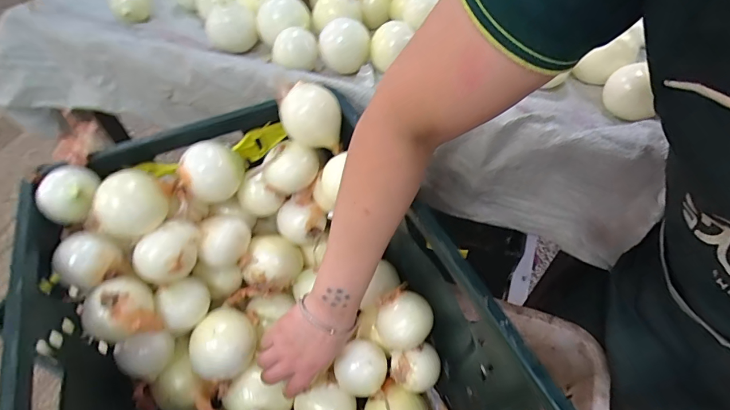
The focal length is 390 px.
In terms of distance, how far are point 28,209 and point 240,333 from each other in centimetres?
27.2

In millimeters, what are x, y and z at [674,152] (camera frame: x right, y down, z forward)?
(206, -35, 259)

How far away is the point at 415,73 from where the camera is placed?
29.3 cm

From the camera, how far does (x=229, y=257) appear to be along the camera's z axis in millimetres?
521

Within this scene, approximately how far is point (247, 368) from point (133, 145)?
0.316 m

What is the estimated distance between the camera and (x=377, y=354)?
0.507 meters

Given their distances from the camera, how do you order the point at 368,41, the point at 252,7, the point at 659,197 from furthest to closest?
the point at 252,7 → the point at 368,41 → the point at 659,197

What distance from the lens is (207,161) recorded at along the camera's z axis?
1.609 feet

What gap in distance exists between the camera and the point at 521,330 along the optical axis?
2.199 ft

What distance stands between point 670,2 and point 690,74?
1.64 inches

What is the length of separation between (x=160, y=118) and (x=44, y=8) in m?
0.293

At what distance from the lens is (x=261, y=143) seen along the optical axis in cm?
56.5

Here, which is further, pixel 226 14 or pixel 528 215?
pixel 226 14

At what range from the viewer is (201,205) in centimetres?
51.1

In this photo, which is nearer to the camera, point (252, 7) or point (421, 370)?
point (421, 370)

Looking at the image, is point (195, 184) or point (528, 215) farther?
point (528, 215)

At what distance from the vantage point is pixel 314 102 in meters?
0.486

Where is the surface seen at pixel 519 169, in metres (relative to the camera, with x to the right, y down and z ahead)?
(0.200, -0.046, 0.505)

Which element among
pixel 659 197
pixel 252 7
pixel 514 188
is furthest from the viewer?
pixel 252 7

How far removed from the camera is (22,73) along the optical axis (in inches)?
29.09

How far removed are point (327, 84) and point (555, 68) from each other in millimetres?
341

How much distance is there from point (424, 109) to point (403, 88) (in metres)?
0.023

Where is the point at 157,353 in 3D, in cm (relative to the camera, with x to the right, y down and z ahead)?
(-26.1, 18.7, 48.9)
